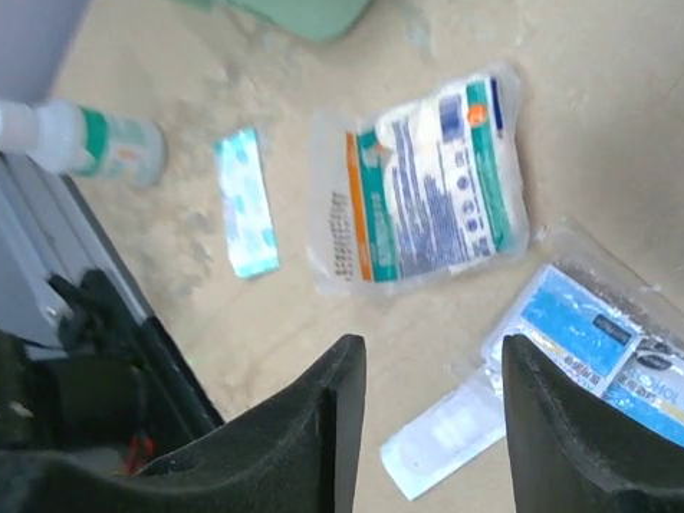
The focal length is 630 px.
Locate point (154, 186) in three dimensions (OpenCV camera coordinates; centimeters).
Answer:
(-12.8, -4.8, 46.2)

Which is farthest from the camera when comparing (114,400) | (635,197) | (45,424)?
(114,400)

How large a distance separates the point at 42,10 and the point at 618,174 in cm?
49.5

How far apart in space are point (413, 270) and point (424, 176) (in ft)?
0.153

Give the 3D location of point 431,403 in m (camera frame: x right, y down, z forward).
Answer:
(0.045, 0.073, 0.306)

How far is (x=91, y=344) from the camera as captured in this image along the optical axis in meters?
0.480

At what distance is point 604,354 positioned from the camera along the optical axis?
0.238 meters

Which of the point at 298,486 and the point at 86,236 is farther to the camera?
the point at 86,236

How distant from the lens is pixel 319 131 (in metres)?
0.359

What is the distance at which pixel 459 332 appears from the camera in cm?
29.8

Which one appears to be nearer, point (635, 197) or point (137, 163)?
point (635, 197)

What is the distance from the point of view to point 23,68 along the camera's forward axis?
22.81 inches

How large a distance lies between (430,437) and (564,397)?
21.8 cm

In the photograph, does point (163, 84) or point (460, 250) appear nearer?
point (460, 250)

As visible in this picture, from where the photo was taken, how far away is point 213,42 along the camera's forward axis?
426mm

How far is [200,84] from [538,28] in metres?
0.238

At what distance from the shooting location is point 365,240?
1.052 feet

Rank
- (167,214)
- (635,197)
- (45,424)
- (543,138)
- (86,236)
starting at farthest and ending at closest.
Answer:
(86,236) > (167,214) > (45,424) > (543,138) > (635,197)

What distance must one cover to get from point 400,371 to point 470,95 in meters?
0.141

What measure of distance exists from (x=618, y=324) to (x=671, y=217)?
0.048 metres

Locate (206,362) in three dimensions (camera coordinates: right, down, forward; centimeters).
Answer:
(-8.6, 6.9, 42.1)

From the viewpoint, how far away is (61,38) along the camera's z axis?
0.577m

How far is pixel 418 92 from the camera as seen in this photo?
319mm
